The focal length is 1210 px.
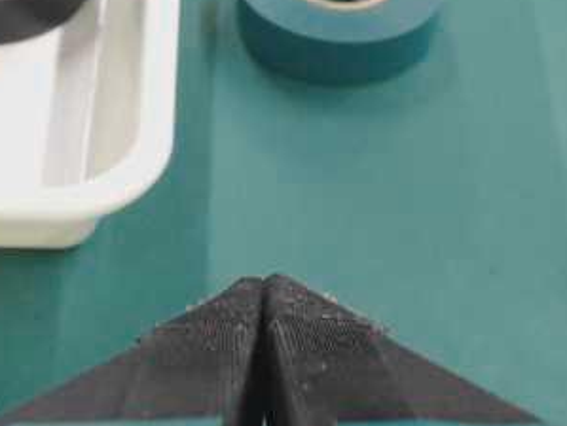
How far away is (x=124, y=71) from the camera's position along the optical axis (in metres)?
0.357

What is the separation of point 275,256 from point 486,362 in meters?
0.060

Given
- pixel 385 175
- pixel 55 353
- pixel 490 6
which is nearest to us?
pixel 55 353

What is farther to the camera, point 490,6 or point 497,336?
point 490,6

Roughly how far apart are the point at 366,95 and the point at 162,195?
0.253ft

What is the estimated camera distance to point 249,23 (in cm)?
37.8

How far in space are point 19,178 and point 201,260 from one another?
5.8 centimetres

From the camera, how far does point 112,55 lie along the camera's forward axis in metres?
0.367

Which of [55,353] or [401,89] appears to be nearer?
[55,353]

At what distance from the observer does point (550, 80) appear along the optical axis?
15.00 inches

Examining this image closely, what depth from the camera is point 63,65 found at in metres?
0.366

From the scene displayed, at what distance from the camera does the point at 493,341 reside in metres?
0.300

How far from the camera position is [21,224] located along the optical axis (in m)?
0.289

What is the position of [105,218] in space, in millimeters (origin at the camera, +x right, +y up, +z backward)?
(-48, -1, -320)

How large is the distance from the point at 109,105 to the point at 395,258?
9.6 cm

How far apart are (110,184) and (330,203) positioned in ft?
0.229

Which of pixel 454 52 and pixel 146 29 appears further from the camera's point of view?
pixel 454 52

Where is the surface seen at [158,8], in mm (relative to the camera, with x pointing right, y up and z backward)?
(-34, 56, -331)

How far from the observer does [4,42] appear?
36.9 cm

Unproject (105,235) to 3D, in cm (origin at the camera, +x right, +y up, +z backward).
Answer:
(-4.7, -0.6, -31.6)

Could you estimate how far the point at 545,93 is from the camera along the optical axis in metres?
0.376

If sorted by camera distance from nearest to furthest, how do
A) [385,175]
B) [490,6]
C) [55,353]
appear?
[55,353], [385,175], [490,6]

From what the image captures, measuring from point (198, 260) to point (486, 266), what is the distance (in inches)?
2.97
